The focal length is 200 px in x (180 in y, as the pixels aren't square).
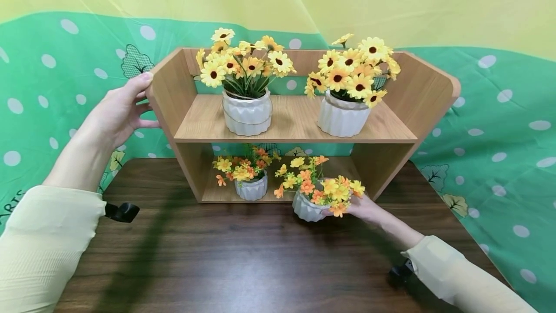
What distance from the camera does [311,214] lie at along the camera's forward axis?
0.456 metres

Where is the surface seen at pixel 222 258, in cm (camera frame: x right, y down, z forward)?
(-10.9, 25.6, 46.2)

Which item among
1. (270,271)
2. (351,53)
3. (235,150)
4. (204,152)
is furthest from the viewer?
(235,150)

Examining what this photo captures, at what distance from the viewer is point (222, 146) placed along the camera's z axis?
2.183ft

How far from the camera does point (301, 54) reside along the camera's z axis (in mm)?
445

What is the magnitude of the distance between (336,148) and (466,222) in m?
0.399

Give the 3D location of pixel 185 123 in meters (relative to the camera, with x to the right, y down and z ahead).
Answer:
(-0.181, -0.080, 0.428)

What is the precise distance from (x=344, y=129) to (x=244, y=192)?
1.008 feet

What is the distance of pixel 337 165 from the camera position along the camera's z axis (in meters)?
0.712

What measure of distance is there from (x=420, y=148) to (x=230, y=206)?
623 millimetres

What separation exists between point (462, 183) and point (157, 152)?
2.968ft

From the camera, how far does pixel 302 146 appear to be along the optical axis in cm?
68.9

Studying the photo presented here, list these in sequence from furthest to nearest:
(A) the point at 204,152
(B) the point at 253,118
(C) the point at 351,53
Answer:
(A) the point at 204,152 > (B) the point at 253,118 > (C) the point at 351,53

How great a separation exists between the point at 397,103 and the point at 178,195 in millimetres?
636

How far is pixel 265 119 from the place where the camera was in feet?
1.253

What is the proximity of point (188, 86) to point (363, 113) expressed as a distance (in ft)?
1.262

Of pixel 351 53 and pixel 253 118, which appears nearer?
pixel 351 53

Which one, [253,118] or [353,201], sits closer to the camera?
[253,118]

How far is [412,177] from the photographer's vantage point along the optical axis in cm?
65.7

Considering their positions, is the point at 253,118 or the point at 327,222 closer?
the point at 253,118

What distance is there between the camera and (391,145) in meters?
0.471

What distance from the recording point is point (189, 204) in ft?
1.880

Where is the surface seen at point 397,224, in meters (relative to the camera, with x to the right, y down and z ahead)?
(0.247, 0.145, 0.395)
